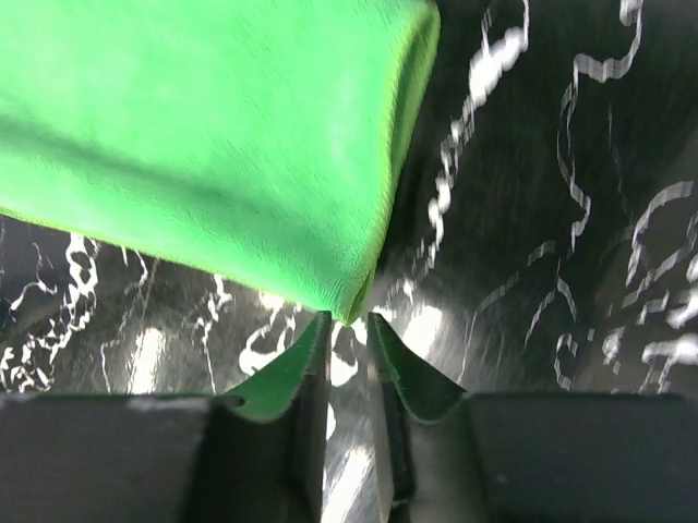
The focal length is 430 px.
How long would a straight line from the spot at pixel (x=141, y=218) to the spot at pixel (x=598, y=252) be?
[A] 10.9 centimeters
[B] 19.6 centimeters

[B] 19.6 centimeters

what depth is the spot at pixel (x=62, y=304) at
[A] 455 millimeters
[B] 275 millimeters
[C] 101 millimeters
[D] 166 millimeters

[B] 275 millimeters

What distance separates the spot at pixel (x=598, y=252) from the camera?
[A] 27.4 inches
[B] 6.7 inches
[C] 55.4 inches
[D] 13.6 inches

[B] 6.7 inches

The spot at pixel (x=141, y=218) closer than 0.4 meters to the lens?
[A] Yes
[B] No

[A] Yes

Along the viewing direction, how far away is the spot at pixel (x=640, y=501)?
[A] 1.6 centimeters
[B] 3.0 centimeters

[B] 3.0 centimeters

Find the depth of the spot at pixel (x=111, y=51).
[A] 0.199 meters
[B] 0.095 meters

[A] 0.199 meters

